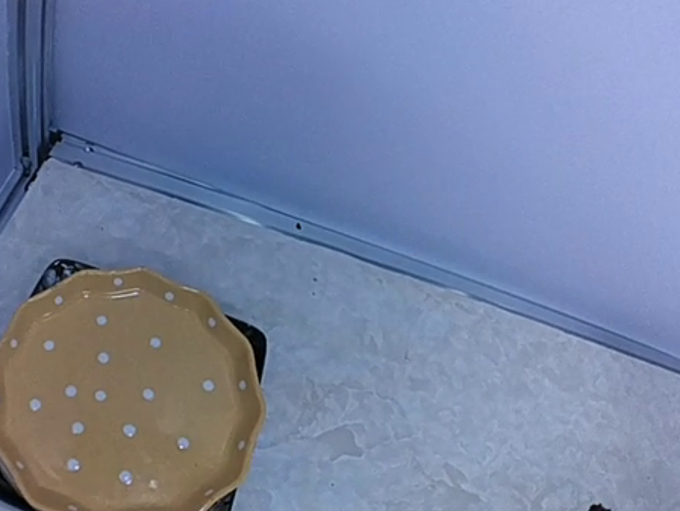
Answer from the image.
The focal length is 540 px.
Question: Tell me the distance from the viewpoint to point x=446, y=11. Give it in inches. Answer in JSON.
Answer: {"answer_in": 14.5}

Question: Tell me the distance from the viewpoint to point x=174, y=414. Give it in inches. Answer in JSON.
Answer: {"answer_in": 13.7}

Question: Tell me the distance from the viewpoint to point x=650, y=103. Give it in inches. Answer in JSON.
Answer: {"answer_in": 15.6}

